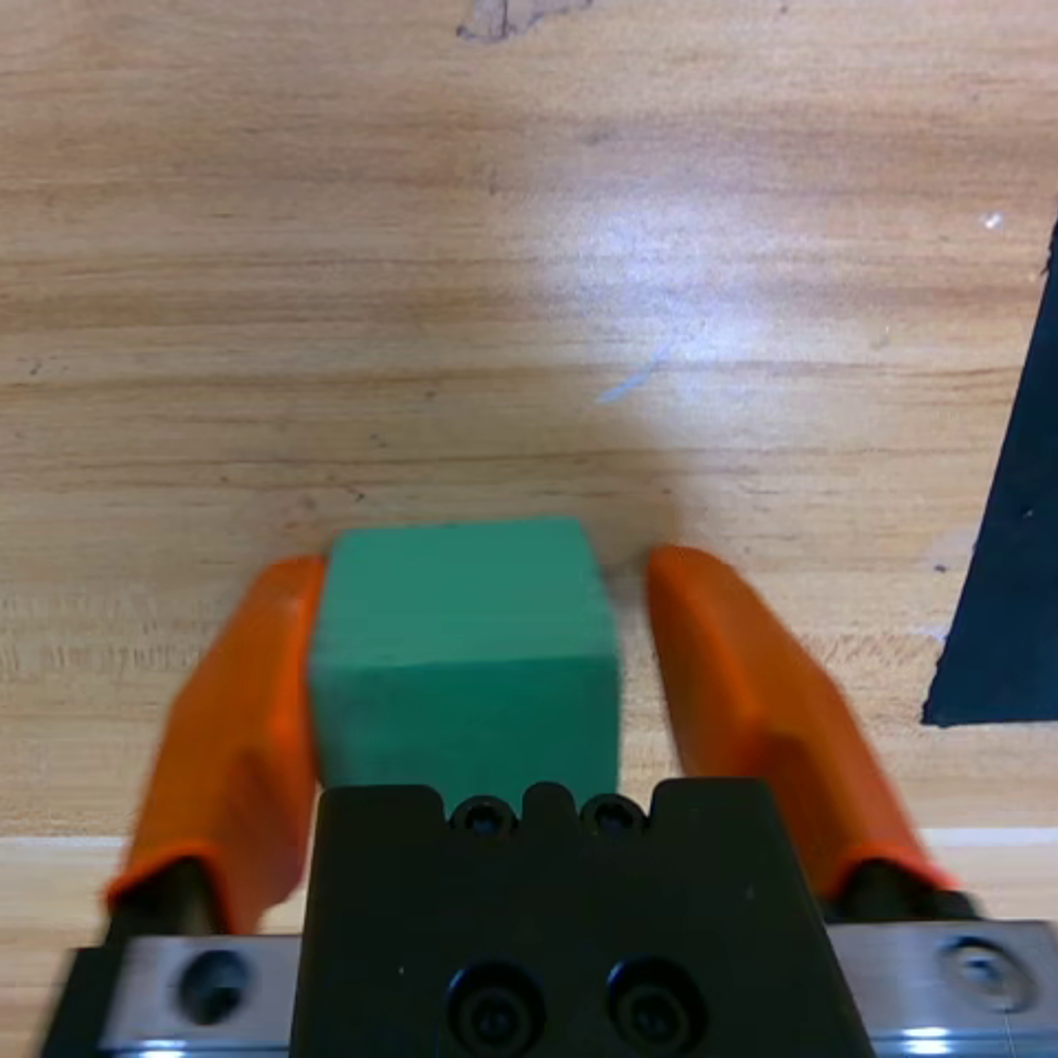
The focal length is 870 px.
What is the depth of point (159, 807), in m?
0.094
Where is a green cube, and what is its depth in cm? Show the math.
Position in the image: (461, 664)
Edge pixels: (311, 677), (618, 657)
Apparent size = √((618 − 311)² + (677 − 657)²) = 308 px
Actual size ≈ 3.9 cm
Distance = focal length × actual size ÷ apparent size = 870 × 3.9 ÷ 308 = 11.0 cm
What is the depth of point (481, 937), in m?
0.067
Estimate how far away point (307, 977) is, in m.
0.064
